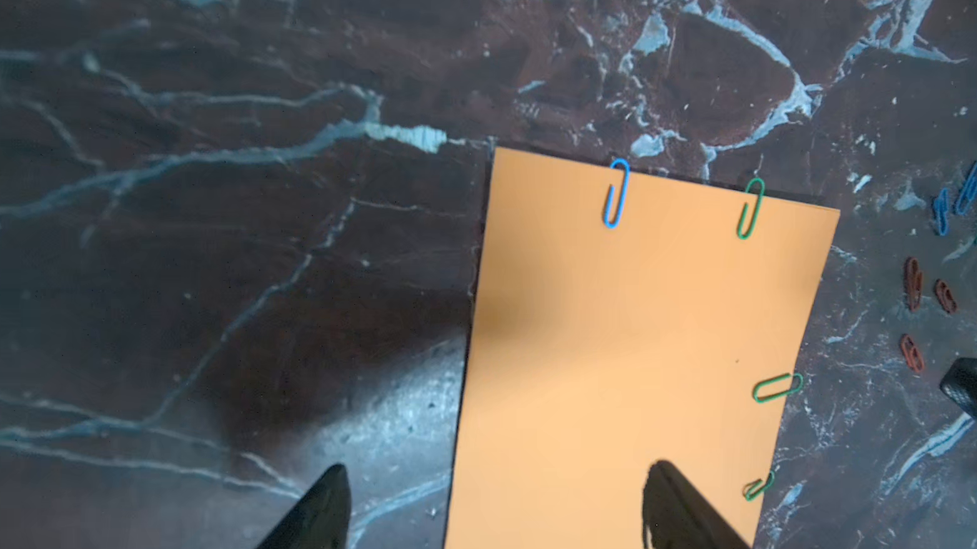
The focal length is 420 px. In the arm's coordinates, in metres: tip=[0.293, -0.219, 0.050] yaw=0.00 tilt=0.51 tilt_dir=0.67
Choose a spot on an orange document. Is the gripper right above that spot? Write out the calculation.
Orange document: at (631, 330)
Going straight down, the gripper lands at: (452, 402)
Offset right in the image ≈ 0.065 m
Offset up in the image ≈ 0.012 m
Image right, in the arm's axes = (cos(yaw), sin(yaw)) = (cos(0.00), sin(0.00)) = (1.000, 0.000)
Image up, in the arm's axes = (-sin(yaw), cos(yaw)) = (0.000, 1.000)
Move = offset right × image right + offset up × image up = 0.065 × (1.000, 0.000) + 0.012 × (0.000, 1.000) = (0.065, 0.012) m
Target = tip + move = (0.293, -0.219) + (0.065, 0.012) = (0.358, -0.207) m
Distance to move = √(0.065² + 0.012²) = 0.066 m
Lined up (within 0.02 m)? 0.066 ≥ 0.02, so no
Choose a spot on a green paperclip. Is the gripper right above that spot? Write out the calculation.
Green paperclip: at (744, 237)
Going straight down, the gripper lands at: (452, 402)
Offset right in the image ≈ 0.114 m
Offset up in the image ≈ 0.040 m
Image right, in the arm's axes = (cos(yaw), sin(yaw)) = (cos(0.00), sin(0.00)) = (1.000, 0.000)
Image up, in the arm's axes = (-sin(yaw), cos(yaw)) = (0.000, 1.000)
Move = offset right × image right + offset up × image up = 0.114 × (1.000, 0.000) + 0.040 × (0.000, 1.000) = (0.114, 0.040) m
Target = tip + move = (0.293, -0.219) + (0.114, 0.040) = (0.407, -0.179) m
Distance to move = √(0.114² + 0.040²) = 0.121 m
Lined up (within 0.02 m)? 0.121 ≥ 0.02, so no
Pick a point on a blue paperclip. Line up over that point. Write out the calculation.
Blue paperclip: at (969, 192)
Going straight down, the gripper lands at: (452, 402)
Offset right in the image ≈ 0.271 m
Offset up in the image ≈ 0.052 m
Image right, in the arm's axes = (cos(yaw), sin(yaw)) = (cos(0.00), sin(0.00)) = (1.000, 0.000)
Image up, in the arm's axes = (-sin(yaw), cos(yaw)) = (0.000, 1.000)
Move = offset right × image right + offset up × image up = 0.271 × (1.000, 0.000) + 0.052 × (0.000, 1.000) = (0.271, 0.052) m
Target = tip + move = (0.293, -0.219) + (0.271, 0.052) = (0.564, -0.167) m
Distance to move = √(0.271² + 0.052²) = 0.276 m
Already lined up (within 0.02 m)? 0.276 ≥ 0.02, so no
